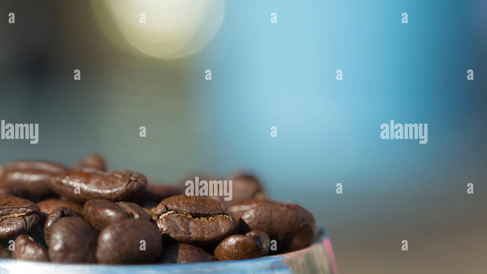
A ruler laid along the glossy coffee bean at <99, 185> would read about 1.3 centimeters.
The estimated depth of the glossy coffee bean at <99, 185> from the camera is 9.1 centimeters.
